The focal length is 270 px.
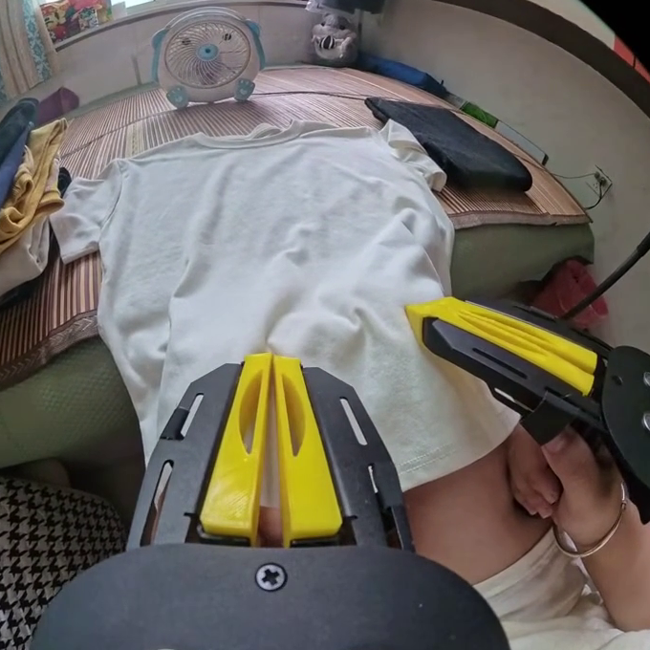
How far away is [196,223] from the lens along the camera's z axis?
366mm

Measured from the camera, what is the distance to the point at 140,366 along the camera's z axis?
25.0 centimetres

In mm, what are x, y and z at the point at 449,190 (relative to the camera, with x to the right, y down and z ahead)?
(273, -291, 527)

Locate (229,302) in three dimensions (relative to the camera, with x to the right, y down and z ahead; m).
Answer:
(-0.110, -0.029, 0.304)

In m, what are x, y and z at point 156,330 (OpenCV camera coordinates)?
(-0.192, 0.000, 0.270)

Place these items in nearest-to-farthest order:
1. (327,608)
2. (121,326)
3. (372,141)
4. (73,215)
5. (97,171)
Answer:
(327,608) < (121,326) < (73,215) < (97,171) < (372,141)

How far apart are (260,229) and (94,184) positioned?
386mm

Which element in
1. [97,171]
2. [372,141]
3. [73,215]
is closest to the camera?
[73,215]

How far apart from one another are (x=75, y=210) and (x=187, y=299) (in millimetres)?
323

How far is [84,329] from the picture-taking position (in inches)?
9.72

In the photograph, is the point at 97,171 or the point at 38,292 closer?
the point at 38,292

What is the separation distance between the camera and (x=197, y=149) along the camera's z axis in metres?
0.480

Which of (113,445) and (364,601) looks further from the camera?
(113,445)

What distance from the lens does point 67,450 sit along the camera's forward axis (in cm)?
24.1

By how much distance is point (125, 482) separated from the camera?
53.3 centimetres

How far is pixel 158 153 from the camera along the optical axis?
456 mm

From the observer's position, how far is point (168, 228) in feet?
1.155

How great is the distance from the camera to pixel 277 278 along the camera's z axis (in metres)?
0.331

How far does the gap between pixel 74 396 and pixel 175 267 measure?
0.220 m

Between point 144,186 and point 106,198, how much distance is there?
0.075m

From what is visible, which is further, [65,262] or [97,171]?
[97,171]

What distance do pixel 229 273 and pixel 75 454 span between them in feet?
1.180

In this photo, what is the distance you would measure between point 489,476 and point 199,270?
39.6 cm
